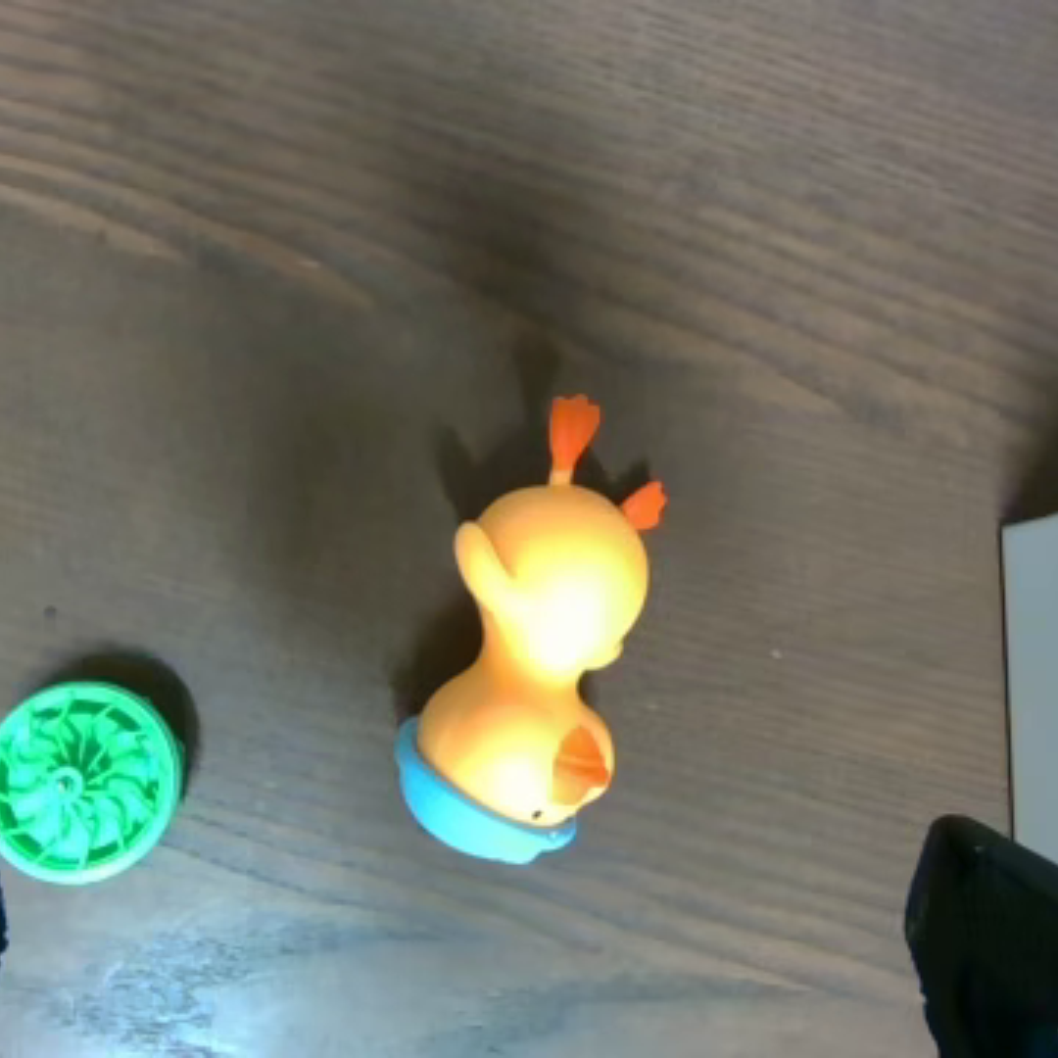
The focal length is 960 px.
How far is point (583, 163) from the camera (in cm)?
32.4
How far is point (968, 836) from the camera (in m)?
0.087
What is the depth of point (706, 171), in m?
0.329
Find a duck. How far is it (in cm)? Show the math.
Position in the image: (504, 750)
Opposite edges: (476, 853), (583, 489)
Size in pixels = sqrt((583 - 476)^2 + (853 - 489)^2) = 379 px
Physical size: about 10.0 cm
Distance = focal length * physical size / size in pixels = 960 * 10.0 / 379 = 25.3 cm
